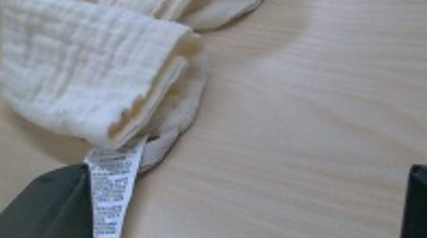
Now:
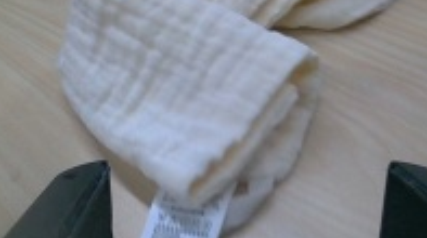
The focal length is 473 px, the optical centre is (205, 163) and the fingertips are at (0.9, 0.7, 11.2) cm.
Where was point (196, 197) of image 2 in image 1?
[115, 141]
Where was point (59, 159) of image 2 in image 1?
[8, 157]
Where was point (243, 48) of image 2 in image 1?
[140, 33]
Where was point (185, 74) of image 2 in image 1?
[98, 58]
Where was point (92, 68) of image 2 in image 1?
[25, 71]
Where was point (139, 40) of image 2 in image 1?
[60, 39]
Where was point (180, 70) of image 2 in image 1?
[94, 56]
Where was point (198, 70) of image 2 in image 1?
[107, 54]
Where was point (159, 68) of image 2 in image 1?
[78, 58]
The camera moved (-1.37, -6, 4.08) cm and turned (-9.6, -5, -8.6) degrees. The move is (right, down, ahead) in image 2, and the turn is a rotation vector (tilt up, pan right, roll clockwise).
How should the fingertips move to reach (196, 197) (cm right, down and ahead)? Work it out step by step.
In image 1: (115, 141)
Lens distortion: small
Without the rotation = (115, 141) rotated by (9.6, 5, 8.6) degrees = (166, 51)
Disparity in y = 51 − 197 = -146 px
Pixels from centre = 51 − 163 = -112 px
Depth = (focal length × move down − pixels from centre × move ahead) / disparity = (473 × (-6) − (-112) × 4.08) / (-146) = (-2838 − (-456.96)) / (-146) = -2381.04 / (-146) = 16.3 cm
Right of the camera = (x − centre x) × depth / focal length = (196 − 205) × 16.3 / 473 = -0.3 cm
Down from the camera = (y − centre y) × depth / focal length = (197 − 163) × 16.3 / 473 = 1.2 cm
Offset = (right, down, depth) − fingertips = (-0.3, 1.2, 16.3) − (0.9, 0.7, 11.2) = (-1.2, 0.5, 5.1) cm
Between the fingers? no
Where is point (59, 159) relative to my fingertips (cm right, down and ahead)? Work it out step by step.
In image 1: (8, 157)
Lens distortion: small
Without the rotation = (8, 157) rotated by (9.6, 5, 8.6) degrees = (60, 52)
Disparity in y = 52 − 159 = -107 px
Pixels from centre = 52 − 163 = -111 px
Depth = (focal length × move down − pixels from centre × move ahead) / disparity = (473 × (-6) − (-111) × 4.08) / (-107) = (-2838 − (-452.88)) / (-107) = -2385.12 / (-107) = 22.3 cm
Right of the camera = (x − centre x) × depth / focal length = (59 − 205) × 22.3 / 473 = -6.9 cm
Down from the camera = (y − centre y) × depth / focal length = (159 − 163) × 22.3 / 473 = -0.2 cm
Offset = (right, down, depth) − fingertips = (-6.9, -0.2, 22.3) − (0.9, 0.7, 11.2) = (-7.8, -0.9, 11.1) cm
Between the fingers? no
